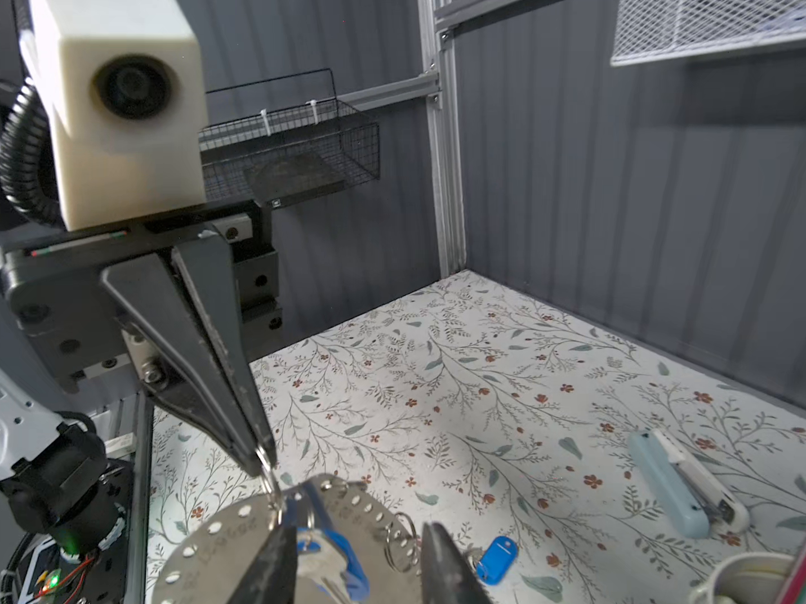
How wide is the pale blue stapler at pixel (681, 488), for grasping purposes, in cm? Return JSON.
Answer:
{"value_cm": 5.5}
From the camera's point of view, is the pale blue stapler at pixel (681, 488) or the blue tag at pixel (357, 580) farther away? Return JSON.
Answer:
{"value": "pale blue stapler"}
